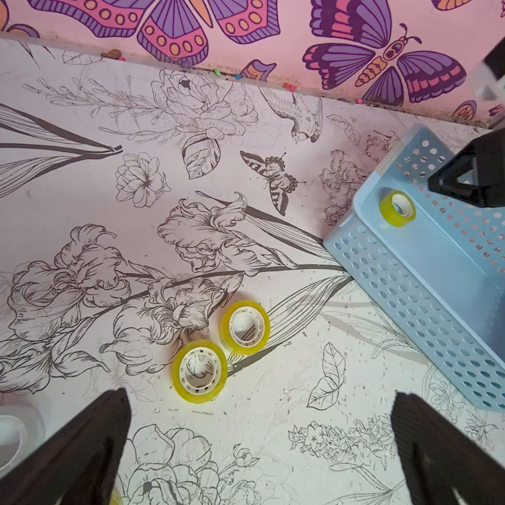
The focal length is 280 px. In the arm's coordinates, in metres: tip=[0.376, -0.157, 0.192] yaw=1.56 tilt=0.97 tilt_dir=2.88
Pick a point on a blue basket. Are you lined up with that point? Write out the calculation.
Blue basket: pixel (462, 276)
Where the gripper would land if lowered straight down: (196, 402)
Error right in the image ≈ 0.376 m
Error up in the image ≈ 0.153 m
Image right, in the arm's axes = (cos(yaw), sin(yaw)) = (cos(1.56), sin(1.56)) = (0.011, 1.000)
Image up, in the arm's axes = (-sin(yaw), cos(yaw)) = (-1.000, 0.011)
Move = error right × image right + error up × image up = 0.376 × (0.011, 1.000) + 0.153 × (-1.000, 0.011) = (-0.149, 0.378) m
Target = tip + move = (0.376, -0.157) + (-0.149, 0.378) = (0.227, 0.221) m
Distance to move = √((-0.149)² + 0.378²) = 0.406 m
Lined up (within 0.02 m)? 0.406 ≥ 0.02, so no
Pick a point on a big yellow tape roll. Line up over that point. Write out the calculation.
Big yellow tape roll: pixel (201, 363)
Where the gripper would land if lowered straight down: (196, 402)
Error right in the image ≈ 0.004 m
Error up in the image ≈ 0.030 m
Image right, in the arm's axes = (cos(yaw), sin(yaw)) = (cos(1.56), sin(1.56)) = (0.011, 1.000)
Image up, in the arm's axes = (-sin(yaw), cos(yaw)) = (-1.000, 0.011)
Move = error right × image right + error up × image up = 0.004 × (0.011, 1.000) + 0.030 × (-1.000, 0.011) = (-0.030, 0.004) m
Target = tip + move = (0.376, -0.157) + (-0.030, 0.004) = (0.346, -0.153) m
Distance to move = √((-0.030)² + 0.004²) = 0.030 m
Lined up before the move (within 0.02 m)? 0.030 ≥ 0.02, so no
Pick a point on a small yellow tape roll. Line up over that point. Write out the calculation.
Small yellow tape roll: pixel (397, 207)
Where the gripper would land if lowered straight down: (196, 402)
Error right in the image ≈ 0.269 m
Error up in the image ≈ 0.238 m
Image right, in the arm's axes = (cos(yaw), sin(yaw)) = (cos(1.56), sin(1.56)) = (0.011, 1.000)
Image up, in the arm's axes = (-sin(yaw), cos(yaw)) = (-1.000, 0.011)
Move = error right × image right + error up × image up = 0.269 × (0.011, 1.000) + 0.238 × (-1.000, 0.011) = (-0.235, 0.272) m
Target = tip + move = (0.376, -0.157) + (-0.235, 0.272) = (0.141, 0.115) m
Distance to move = √((-0.235)² + 0.272²) = 0.359 m
Lined up before the move (within 0.02 m)? 0.359 ≥ 0.02, so no
